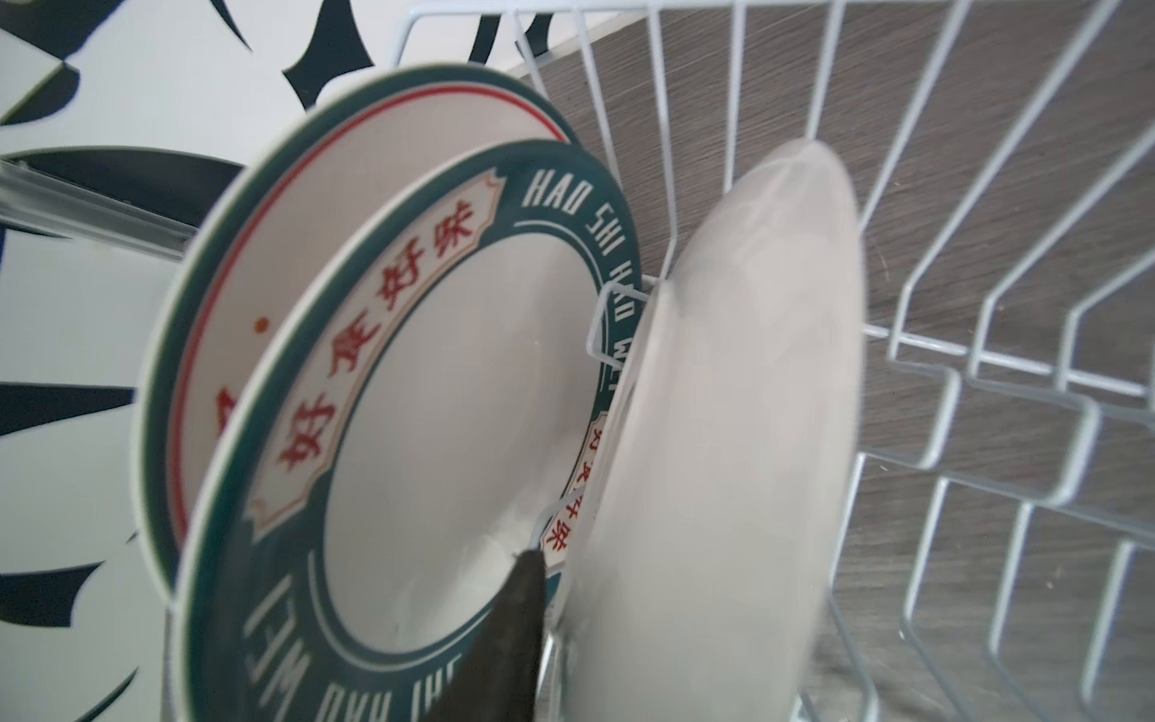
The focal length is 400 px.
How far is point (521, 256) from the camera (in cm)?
11.4
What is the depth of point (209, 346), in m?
0.072
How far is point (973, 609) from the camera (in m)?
0.158
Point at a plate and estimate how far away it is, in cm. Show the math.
Location: (367, 144)
Endpoints: (132, 464), (487, 70)
Size in pixels = sqrt((487 - 132)^2 + (464 - 70)^2) = 530 px
True size ≈ 10.8 cm
Distance = focal length * true size / size in pixels = 400 * 10.8 / 530 = 8.2 cm
